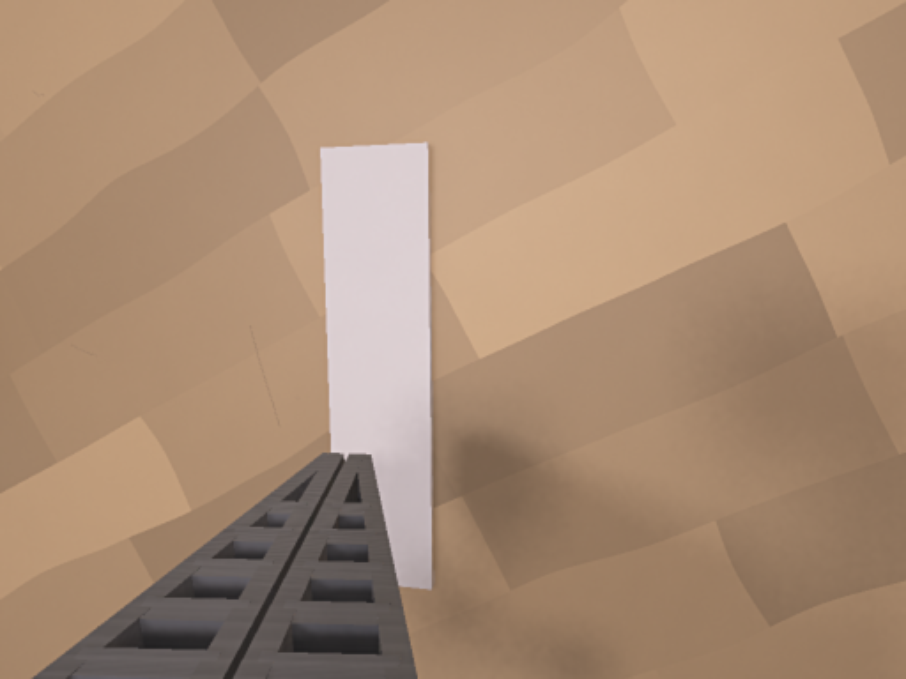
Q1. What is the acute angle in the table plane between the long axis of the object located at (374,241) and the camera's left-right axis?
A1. 90°.

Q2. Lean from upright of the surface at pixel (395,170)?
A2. 90°.

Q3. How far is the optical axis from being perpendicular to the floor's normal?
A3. 77°.

